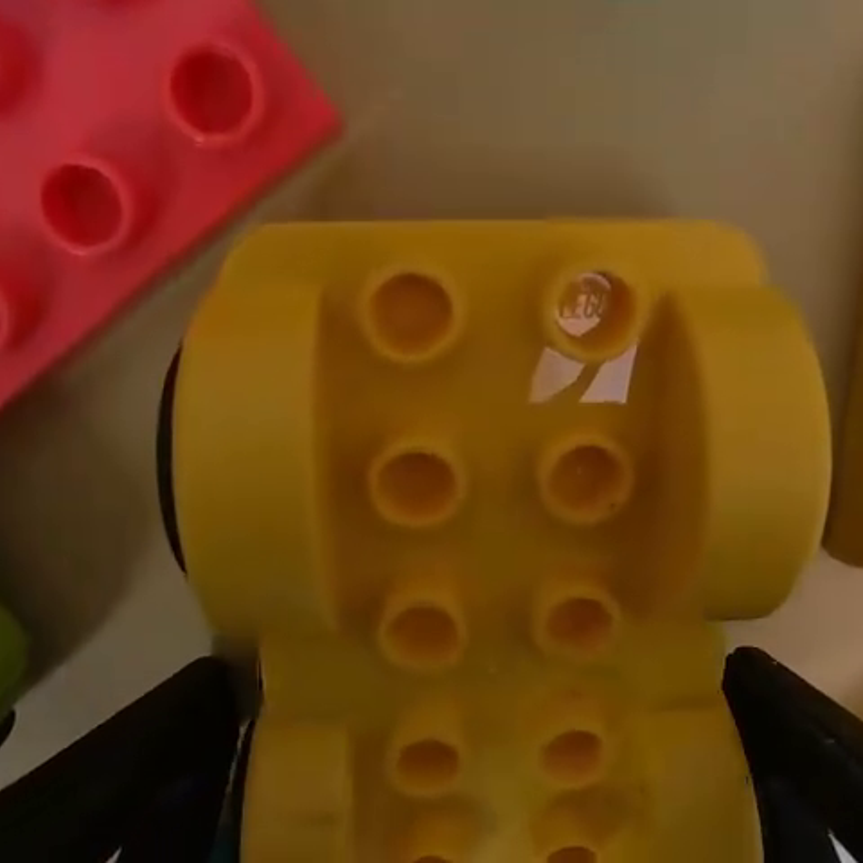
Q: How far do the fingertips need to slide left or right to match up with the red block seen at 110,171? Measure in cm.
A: left: 3 cm
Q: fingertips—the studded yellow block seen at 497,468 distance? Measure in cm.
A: ~4 cm
